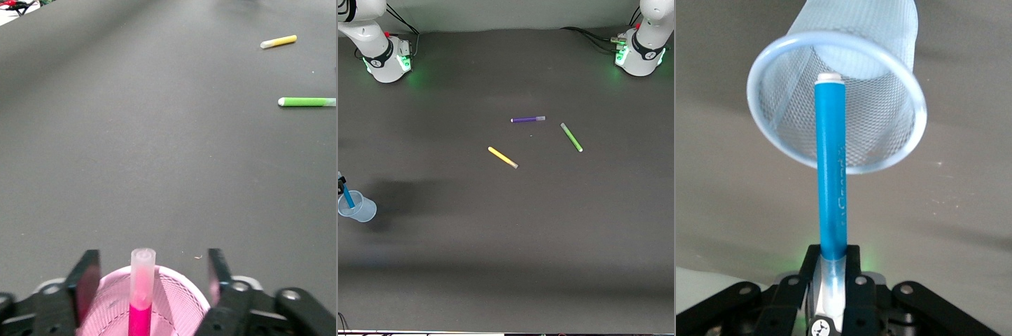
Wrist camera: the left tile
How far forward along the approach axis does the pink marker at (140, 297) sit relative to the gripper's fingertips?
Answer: 0.9cm
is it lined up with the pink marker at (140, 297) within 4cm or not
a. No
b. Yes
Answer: b
